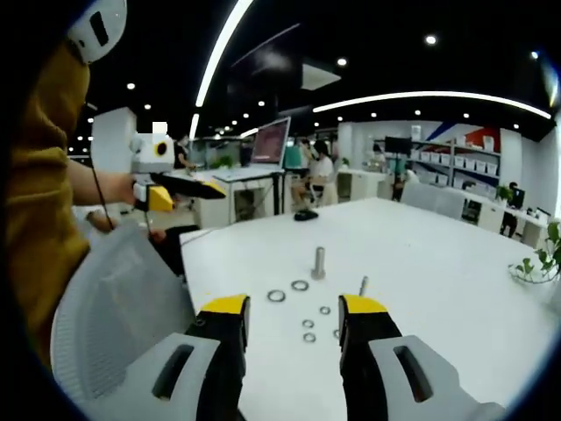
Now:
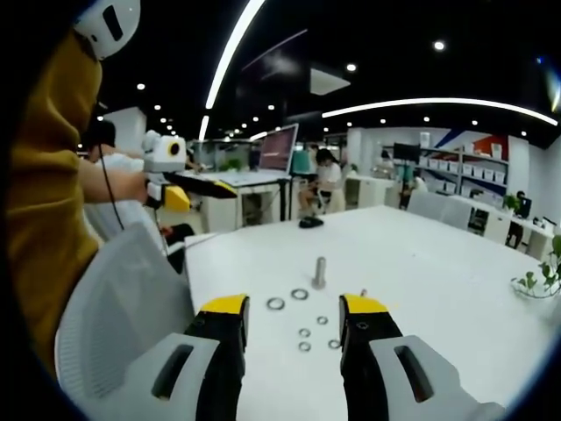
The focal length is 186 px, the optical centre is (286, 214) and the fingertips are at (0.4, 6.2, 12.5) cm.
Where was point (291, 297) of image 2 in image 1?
[291, 289]
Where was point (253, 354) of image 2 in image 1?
[255, 348]
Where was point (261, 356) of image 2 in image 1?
[263, 349]
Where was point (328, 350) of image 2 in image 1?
[333, 339]
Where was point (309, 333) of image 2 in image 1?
[313, 324]
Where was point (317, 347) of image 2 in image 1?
[321, 338]
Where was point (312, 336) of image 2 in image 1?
[315, 326]
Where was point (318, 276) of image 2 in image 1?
[317, 267]
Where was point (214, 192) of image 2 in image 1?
[202, 192]
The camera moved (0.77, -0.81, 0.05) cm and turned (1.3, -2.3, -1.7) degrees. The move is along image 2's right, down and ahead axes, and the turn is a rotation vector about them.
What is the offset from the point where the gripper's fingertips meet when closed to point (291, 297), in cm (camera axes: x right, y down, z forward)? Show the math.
Match in image 1: (291, 289)
Lens distortion: small
Corrected for the turn = (291, 289) rotated by (-1.3, 2.3, 1.7) degrees = (296, 294)
Disparity in x = 296 − 291 = 5 px, too small to triangulate
Estimated depth ≈ 33.1 cm
Right of the camera ≈ 0.9 cm
Down from the camera ≈ 15.9 cm
From the fingertips = (right, down, depth) − fingertips = (0.9, 15.9, 33.1) − (0.4, 6.2, 12.5) = (0.5, 9.7, 20.6) cm
Between the fingers? no
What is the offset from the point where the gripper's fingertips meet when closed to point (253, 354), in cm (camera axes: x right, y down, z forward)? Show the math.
Match in image 1: (255, 348)
Lens distortion: too large to triangulate
Estimated depth ≈ 20.3 cm
Right of the camera ≈ -4.6 cm
Down from the camera ≈ 19.6 cm
From the fingertips = (right, down, depth) − fingertips = (-4.6, 19.6, 20.3) − (0.4, 6.2, 12.5) = (-5.0, 13.4, 7.8) cm
Between the fingers? no
